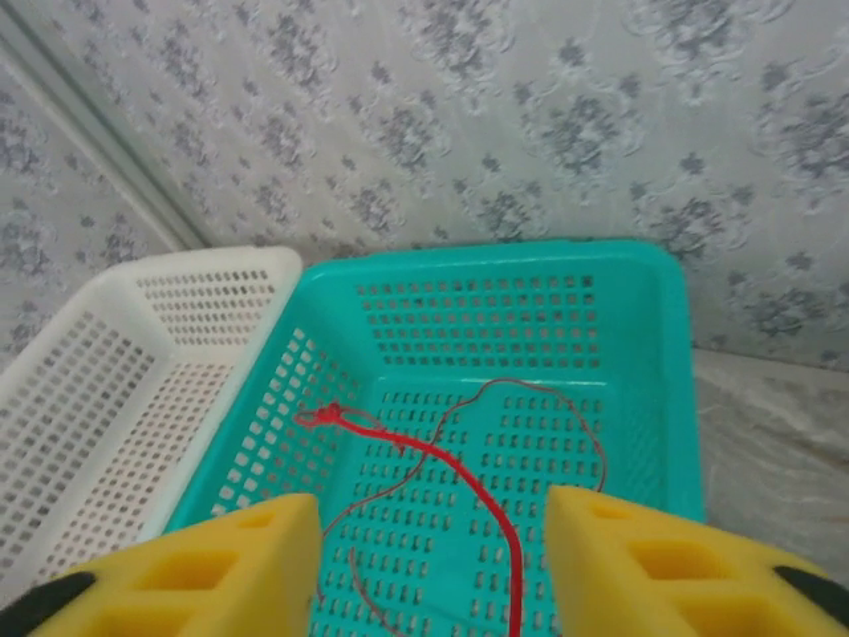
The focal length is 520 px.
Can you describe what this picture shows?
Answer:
Yellow gripper fingers are in front of a teal plastic basket with red string in and above it, next to a white basket and against a floral-patterned wall.
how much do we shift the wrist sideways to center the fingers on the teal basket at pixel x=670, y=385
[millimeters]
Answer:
Right 113 millimeters
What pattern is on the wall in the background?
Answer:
A grey floral pattern
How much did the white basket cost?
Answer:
Can't tell from the photo
